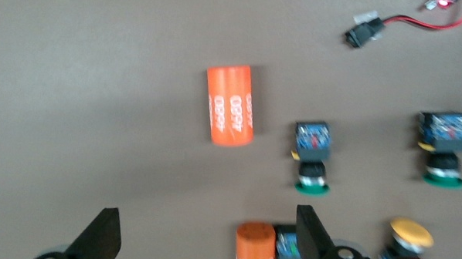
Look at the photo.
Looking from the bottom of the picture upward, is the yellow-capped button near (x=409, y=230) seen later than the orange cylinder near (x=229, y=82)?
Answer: no
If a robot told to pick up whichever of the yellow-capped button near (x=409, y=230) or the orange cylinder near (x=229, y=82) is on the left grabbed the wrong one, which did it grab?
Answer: the yellow-capped button
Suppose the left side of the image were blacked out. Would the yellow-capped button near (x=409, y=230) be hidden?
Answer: no
